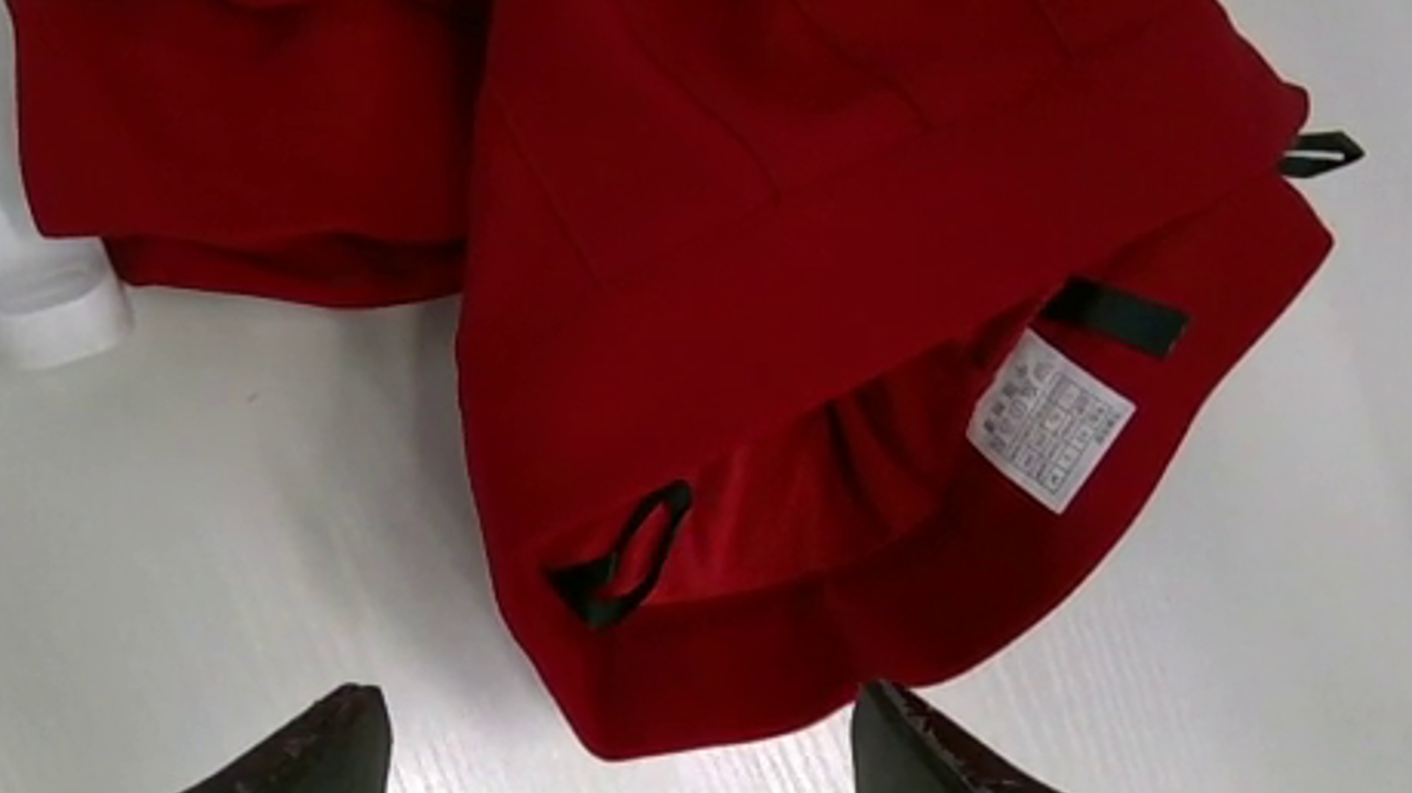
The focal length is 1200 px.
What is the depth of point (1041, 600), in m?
0.272
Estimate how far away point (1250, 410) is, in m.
0.383
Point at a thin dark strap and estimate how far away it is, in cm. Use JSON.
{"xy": [582, 582], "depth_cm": 28.2}
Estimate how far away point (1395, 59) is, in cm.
40.0
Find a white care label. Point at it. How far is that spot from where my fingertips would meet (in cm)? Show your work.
Where the fingertips would meet: pixel (594, 699), depth ≈ 14.9 cm
White care label: pixel (1047, 419), depth ≈ 26.0 cm
Ahead = object depth − fingertip depth = 26.0 − 14.9 = 11.1 cm
Right of the fingertips ≈ 9.8 cm
Down from the fingertips ≈ -4.8 cm
Straight-line distance = √(ahead² + right² + down²) = √(11.1² + 9.8² + (-4.8)²) = 15.6 cm
